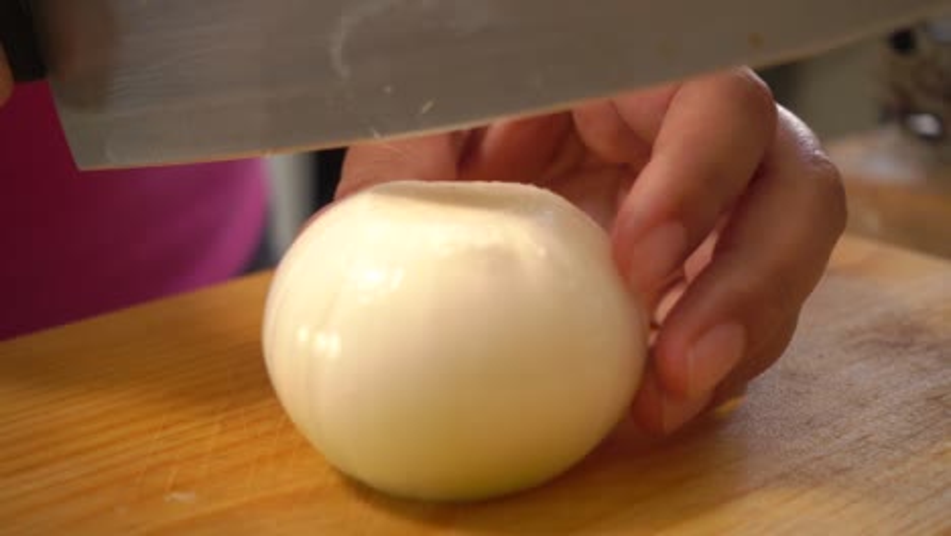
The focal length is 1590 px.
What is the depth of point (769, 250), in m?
0.383
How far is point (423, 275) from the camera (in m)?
0.346
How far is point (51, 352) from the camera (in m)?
0.451
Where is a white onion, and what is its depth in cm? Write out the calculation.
Pixel: (452, 340)
Endpoints: (265, 331), (643, 344)
Size in the image = sqrt((643 - 265)^2 + (344 - 331)^2) = 378 px
Physical size ≈ 8.3 cm
Depth = focal length * physical size / size in the image = 1590 * 8.3 / 378 = 34.9 cm
